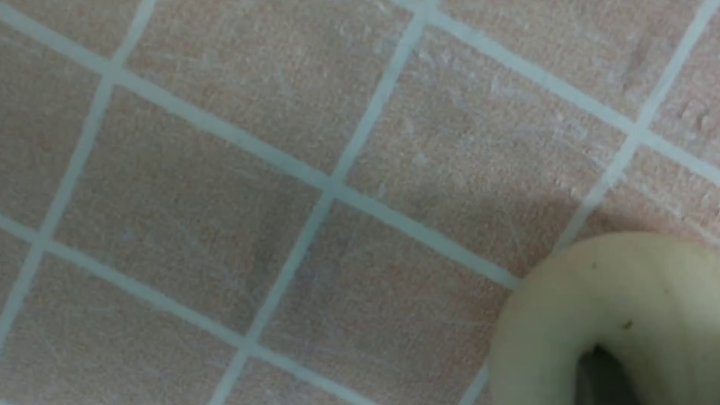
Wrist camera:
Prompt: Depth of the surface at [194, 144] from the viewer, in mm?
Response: 155 mm

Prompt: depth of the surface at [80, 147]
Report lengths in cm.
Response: 15.8 cm

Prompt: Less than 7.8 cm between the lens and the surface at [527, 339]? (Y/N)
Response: N

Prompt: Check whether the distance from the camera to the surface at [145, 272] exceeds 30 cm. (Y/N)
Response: N

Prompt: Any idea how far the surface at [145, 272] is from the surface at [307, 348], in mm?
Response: 41 mm

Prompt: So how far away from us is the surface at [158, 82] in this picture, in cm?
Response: 15.5 cm

